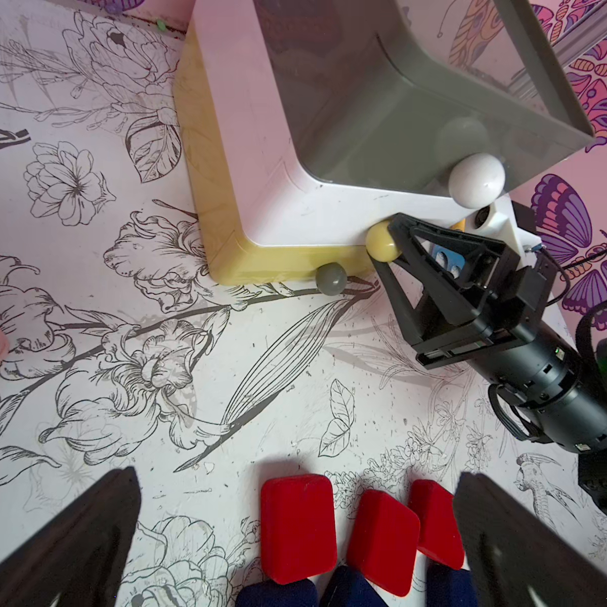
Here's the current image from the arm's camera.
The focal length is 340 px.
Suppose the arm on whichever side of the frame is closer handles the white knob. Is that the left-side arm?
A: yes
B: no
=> B
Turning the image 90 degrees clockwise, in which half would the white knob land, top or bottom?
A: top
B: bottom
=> B
